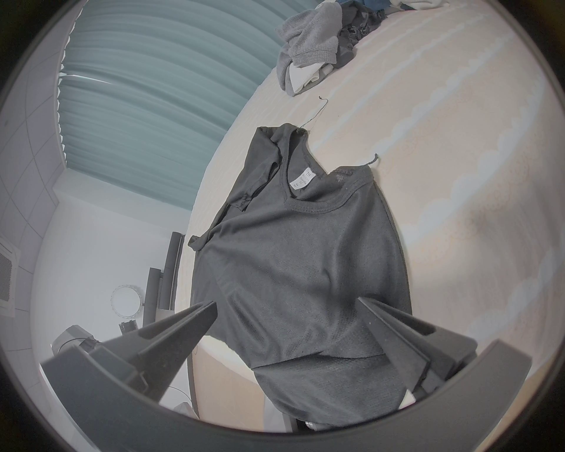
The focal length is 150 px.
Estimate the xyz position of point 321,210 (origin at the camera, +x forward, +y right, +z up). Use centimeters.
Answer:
(14.5, 3.8, 1.5)

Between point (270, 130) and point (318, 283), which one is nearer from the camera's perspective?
point (318, 283)

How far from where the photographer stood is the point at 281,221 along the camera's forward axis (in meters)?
0.188

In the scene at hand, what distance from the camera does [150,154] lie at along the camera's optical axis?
4.575ft

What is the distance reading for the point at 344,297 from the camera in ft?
0.337

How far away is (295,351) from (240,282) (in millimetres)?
132

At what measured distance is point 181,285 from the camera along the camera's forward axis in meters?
0.738

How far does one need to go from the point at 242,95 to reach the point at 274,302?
1.632 meters

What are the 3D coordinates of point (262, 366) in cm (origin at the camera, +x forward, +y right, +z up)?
(13.1, -2.2, -15.4)

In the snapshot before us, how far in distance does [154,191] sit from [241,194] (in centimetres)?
252.4

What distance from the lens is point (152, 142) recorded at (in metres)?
1.284

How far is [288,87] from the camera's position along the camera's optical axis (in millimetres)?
281

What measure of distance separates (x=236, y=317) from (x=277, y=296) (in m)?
0.086

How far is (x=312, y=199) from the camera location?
6.10 inches

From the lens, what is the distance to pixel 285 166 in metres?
0.214

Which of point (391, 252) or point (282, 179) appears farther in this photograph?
point (282, 179)

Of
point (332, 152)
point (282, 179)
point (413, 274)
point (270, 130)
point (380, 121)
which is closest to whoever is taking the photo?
point (413, 274)

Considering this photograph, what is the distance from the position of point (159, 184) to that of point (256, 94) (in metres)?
1.963

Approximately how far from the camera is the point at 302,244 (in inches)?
5.97

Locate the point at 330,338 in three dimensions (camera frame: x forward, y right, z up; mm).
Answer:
(95, 36, -84)

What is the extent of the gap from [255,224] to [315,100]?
243 mm

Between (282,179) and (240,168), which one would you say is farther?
(240,168)

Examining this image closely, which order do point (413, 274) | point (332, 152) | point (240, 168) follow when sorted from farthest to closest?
point (240, 168) → point (332, 152) → point (413, 274)
